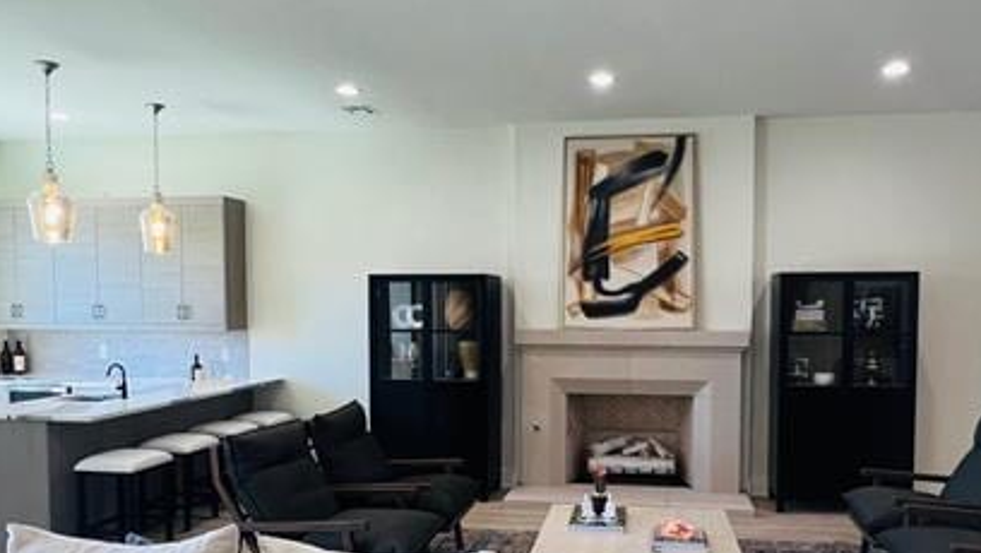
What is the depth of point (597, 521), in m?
3.75
